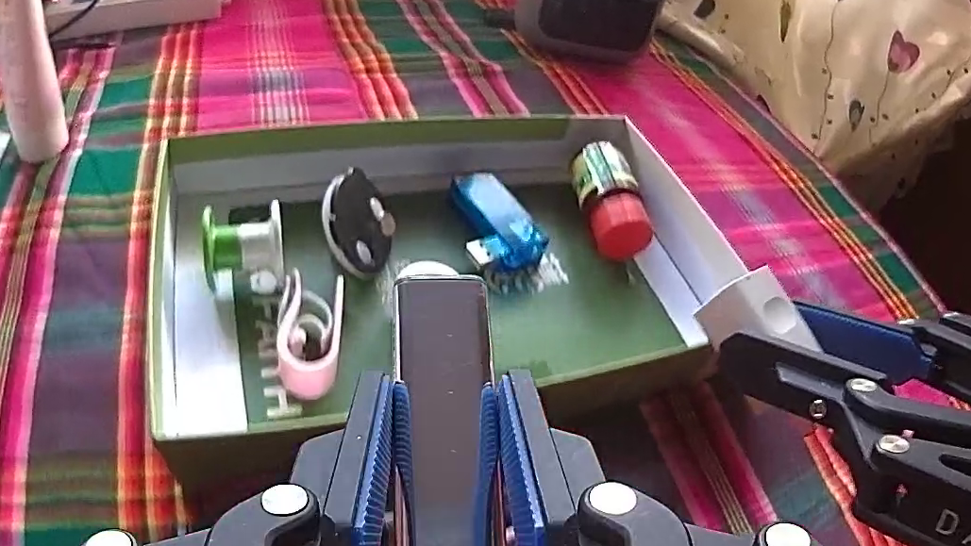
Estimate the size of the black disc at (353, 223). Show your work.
True size ≈ 4.2 cm
Opposite edges: (329, 182), (382, 270)
Apparent size = sqrt((382 - 329)^2 + (270 - 182)^2) = 103 px
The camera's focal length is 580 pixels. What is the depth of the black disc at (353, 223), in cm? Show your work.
Distance = focal length * true size / apparent size = 580 * 4.2 / 103 = 23.7 cm
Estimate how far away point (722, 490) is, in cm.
19.5
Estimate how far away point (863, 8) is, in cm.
47.9
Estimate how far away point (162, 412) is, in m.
0.156
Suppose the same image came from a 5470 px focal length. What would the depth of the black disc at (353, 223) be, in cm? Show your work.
Distance = focal length * true size / apparent size = 5470 * 4.2 / 103 = 223.0 cm
